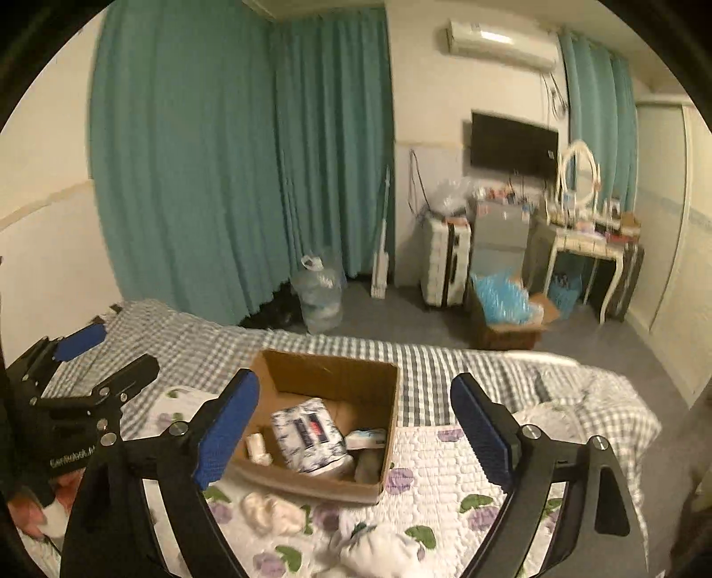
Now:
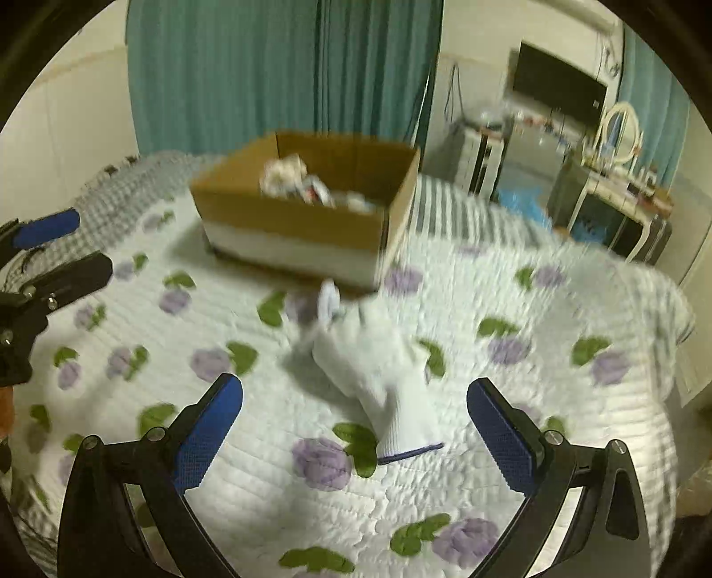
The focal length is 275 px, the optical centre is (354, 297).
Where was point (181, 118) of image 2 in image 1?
[157, 255]
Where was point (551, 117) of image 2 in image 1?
[510, 182]
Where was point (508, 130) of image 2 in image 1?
[472, 213]
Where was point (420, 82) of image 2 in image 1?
[380, 175]
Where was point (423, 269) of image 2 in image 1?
[413, 467]
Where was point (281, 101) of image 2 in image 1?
[251, 217]
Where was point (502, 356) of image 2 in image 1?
[479, 523]
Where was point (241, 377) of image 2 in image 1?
[295, 571]
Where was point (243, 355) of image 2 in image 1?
[290, 554]
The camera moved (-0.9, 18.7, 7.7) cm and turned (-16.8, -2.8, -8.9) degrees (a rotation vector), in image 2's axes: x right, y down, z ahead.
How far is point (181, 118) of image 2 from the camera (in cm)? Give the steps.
Match in image 1: (157, 255)
Lens distortion: too large to triangulate
Depth by eye ≈ 81.4 cm
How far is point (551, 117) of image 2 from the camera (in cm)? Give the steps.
Match in image 1: (510, 182)
Lens distortion: too large to triangulate
Depth by eye ≈ 123.4 cm
